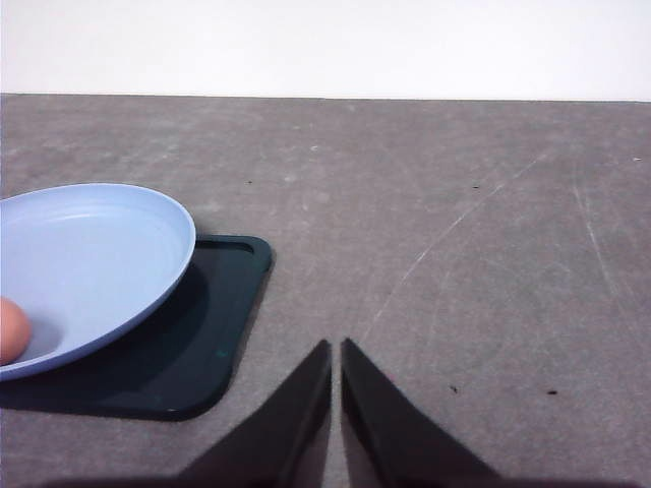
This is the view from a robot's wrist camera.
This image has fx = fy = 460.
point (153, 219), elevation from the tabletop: 2.1 cm
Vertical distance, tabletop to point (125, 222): 1.6 cm
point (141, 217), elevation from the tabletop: 2.0 cm
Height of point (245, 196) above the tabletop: 0.0 cm
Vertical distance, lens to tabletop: 20.9 cm
